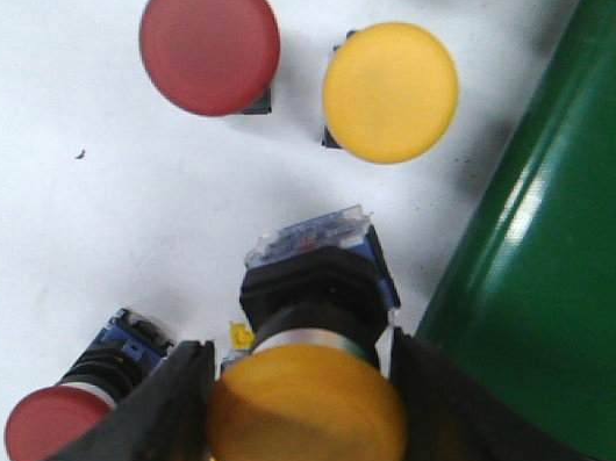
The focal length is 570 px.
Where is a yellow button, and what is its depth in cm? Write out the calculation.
Pixel: (391, 79)
Opposite edges: (390, 23), (390, 161)
Apparent size = 161 − 23 = 138 px
Physical size ≈ 3.7 cm
Depth = focal length × physical size ÷ apparent size = 570 × 3.7 ÷ 138 = 15.3 cm
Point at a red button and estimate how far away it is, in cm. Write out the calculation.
Pixel: (208, 47)
Opposite edges: (142, 55), (278, 55)
Apparent size = 278 − 142 = 136 px
Physical size ≈ 3.8 cm
Depth = focal length × physical size ÷ apparent size = 570 × 3.8 ÷ 136 = 15.9 cm
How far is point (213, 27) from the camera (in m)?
0.156
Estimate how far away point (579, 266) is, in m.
0.179
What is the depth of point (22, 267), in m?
0.248
